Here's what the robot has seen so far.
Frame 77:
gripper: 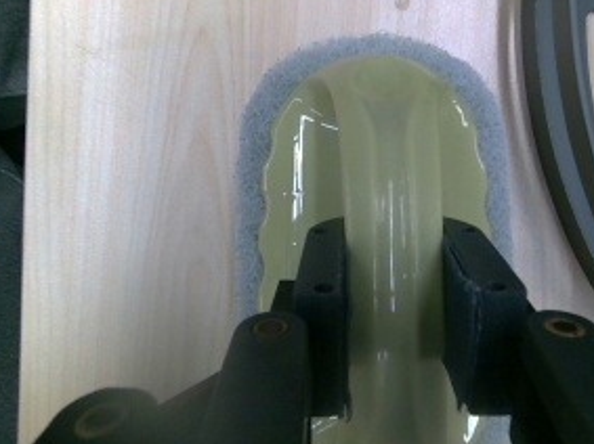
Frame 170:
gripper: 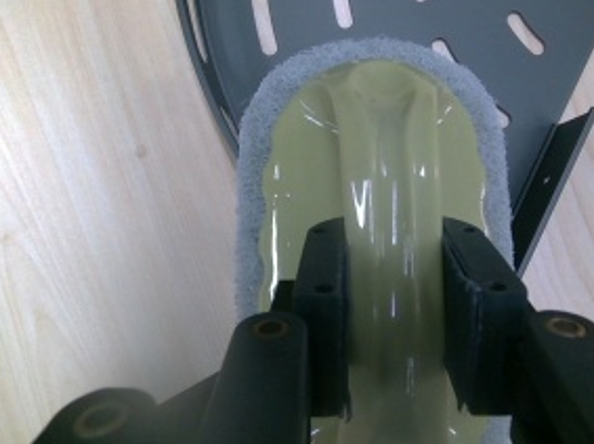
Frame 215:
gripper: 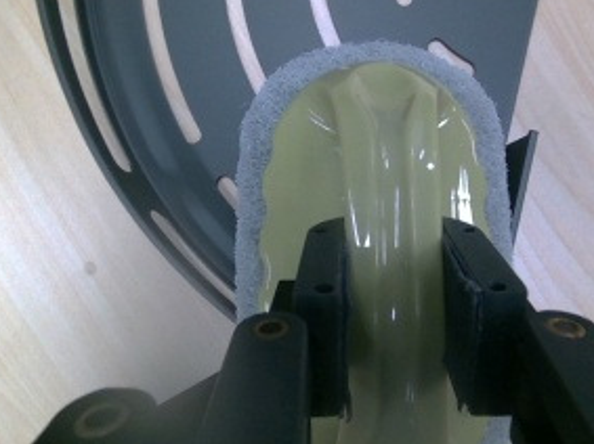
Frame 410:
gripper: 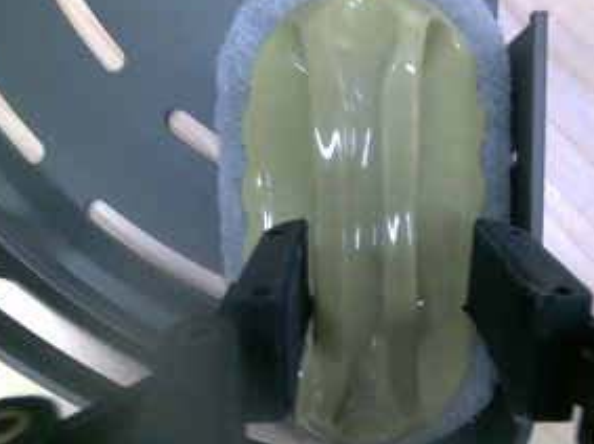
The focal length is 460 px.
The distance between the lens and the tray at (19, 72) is 157mm.
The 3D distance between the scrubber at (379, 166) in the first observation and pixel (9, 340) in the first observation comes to 271mm.
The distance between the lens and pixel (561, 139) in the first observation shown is 166mm.
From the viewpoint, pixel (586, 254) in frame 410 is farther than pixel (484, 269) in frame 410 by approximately 54mm.
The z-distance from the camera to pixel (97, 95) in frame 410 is 155mm.
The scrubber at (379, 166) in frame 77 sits 92mm from the camera.
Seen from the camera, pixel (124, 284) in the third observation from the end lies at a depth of 246mm.
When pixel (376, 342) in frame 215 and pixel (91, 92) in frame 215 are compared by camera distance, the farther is pixel (91, 92) in frame 215.
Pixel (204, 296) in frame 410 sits 158mm from the camera.
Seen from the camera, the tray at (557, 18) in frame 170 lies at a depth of 219mm.
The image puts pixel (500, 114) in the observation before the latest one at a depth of 212mm.
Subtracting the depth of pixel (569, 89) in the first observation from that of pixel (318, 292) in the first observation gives -71mm.
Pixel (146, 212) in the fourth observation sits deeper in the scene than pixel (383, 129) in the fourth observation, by 71mm.
